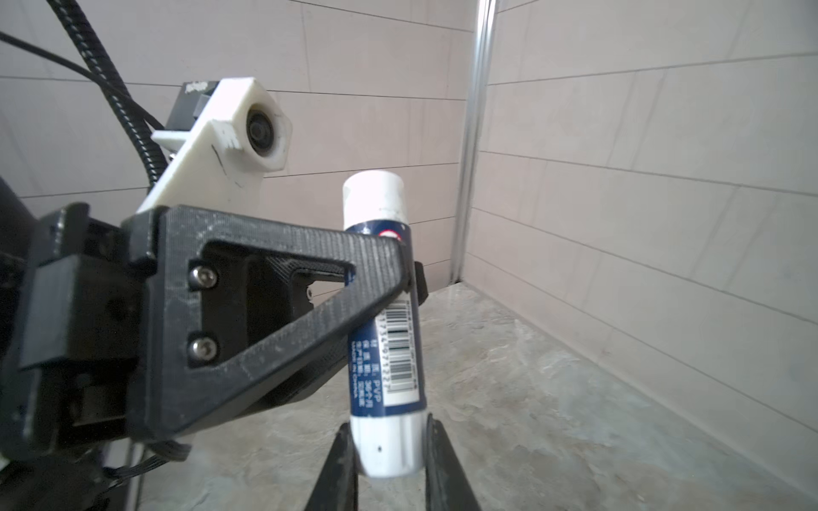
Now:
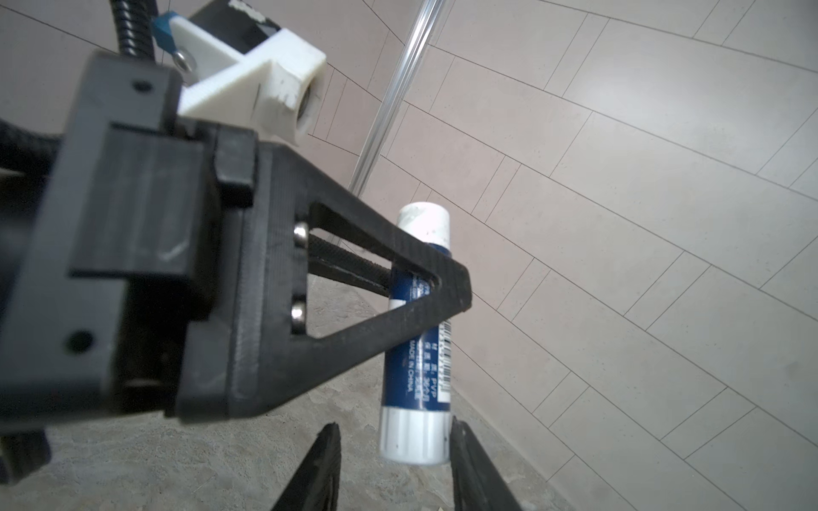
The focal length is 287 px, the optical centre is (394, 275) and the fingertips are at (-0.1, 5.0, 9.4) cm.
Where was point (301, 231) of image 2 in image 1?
[195, 275]
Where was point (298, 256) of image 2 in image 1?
[193, 298]
